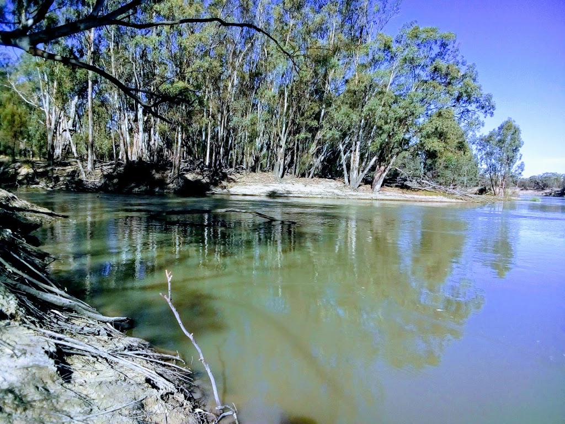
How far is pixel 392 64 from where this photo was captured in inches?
938

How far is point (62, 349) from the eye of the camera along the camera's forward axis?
1.97 m

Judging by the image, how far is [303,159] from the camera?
29.5 meters

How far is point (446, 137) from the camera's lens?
2259 centimetres

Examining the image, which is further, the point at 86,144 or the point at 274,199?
the point at 86,144

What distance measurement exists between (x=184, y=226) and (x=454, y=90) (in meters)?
21.9

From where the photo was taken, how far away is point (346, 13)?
83.3ft

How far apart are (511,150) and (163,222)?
154ft

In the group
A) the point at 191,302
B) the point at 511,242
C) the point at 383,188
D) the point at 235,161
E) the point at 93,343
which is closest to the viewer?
the point at 93,343

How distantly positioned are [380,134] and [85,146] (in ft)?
102

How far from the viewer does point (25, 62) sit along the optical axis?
23375 millimetres

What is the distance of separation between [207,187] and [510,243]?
18.5 meters

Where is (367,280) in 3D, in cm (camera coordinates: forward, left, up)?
(504, -129, -103)

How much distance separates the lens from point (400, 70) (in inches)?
920

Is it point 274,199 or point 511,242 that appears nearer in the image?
point 511,242

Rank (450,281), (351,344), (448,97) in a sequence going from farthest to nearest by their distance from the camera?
(448,97), (450,281), (351,344)

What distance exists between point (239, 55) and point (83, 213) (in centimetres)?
1918

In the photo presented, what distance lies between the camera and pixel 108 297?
153 inches

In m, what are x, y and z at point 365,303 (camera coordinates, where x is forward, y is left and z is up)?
(4.11, -1.02, -1.12)

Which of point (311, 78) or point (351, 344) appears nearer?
point (351, 344)

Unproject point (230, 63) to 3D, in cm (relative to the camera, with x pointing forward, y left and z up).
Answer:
(2502, 391, 1110)

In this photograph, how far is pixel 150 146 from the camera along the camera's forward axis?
92.1 feet

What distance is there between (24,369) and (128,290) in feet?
8.48
